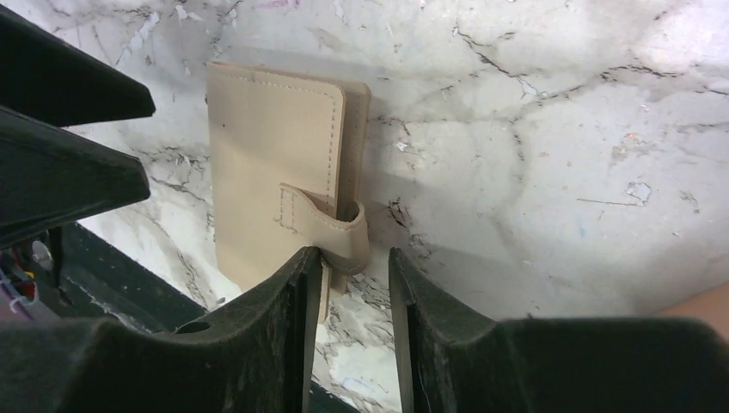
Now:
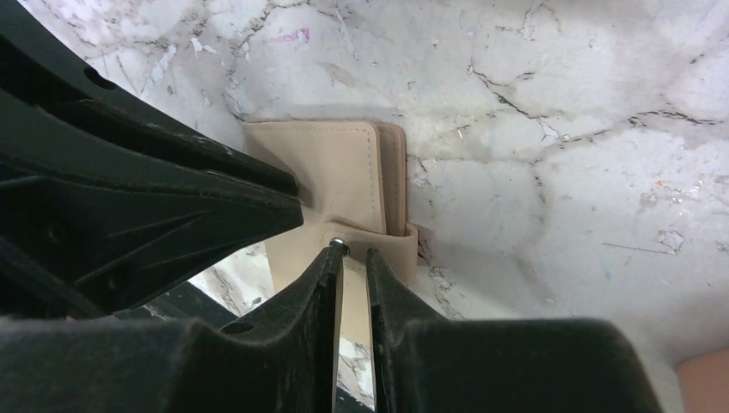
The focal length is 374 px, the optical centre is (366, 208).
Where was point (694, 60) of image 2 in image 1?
[657, 17]
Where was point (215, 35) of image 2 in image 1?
[201, 2]
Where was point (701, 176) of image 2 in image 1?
[666, 127]
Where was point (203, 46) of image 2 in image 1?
[188, 14]
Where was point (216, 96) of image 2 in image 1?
[197, 66]
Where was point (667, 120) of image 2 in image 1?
[635, 74]
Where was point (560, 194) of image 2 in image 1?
[538, 152]
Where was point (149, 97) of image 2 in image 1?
[124, 68]
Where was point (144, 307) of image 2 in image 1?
[96, 303]
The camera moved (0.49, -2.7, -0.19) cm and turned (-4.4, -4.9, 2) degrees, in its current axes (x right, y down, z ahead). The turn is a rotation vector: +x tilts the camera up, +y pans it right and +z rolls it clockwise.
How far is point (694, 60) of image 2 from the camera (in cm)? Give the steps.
Match in image 1: (657, 17)
Lens distortion: small
Corrected for the turn = (657, 17) rotated by (4.4, 4.9, -2) degrees = (720, -50)
Parallax in y = -50 - 60 = -110 px
Pixels from centre = -50 - 208 = -258 px
Depth = (focal length * move down - pixels from centre * move ahead) / parallax = (374 * (-2.7) - (-258) * (-0.19)) / (-110) = (-1009.8 - 49.02) / (-110) = -1058.82 / (-110) = 9.6 cm
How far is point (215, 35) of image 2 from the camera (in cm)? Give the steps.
Match in image 1: (201, 2)
Lens distortion: small
Corrected for the turn = (201, 2) rotated by (4.4, 4.9, -2) degrees = (224, -24)
Parallax in y = -24 - 35 = -59 px
Pixels from centre = -24 - 208 = -232 px
Depth = (focal length * move down - pixels from centre * move ahead) / parallax = (374 * (-2.7) - (-232) * (-0.19)) / (-59) = (-1009.8 - 44.08) / (-59) = -1053.88 / (-59) = 17.9 cm
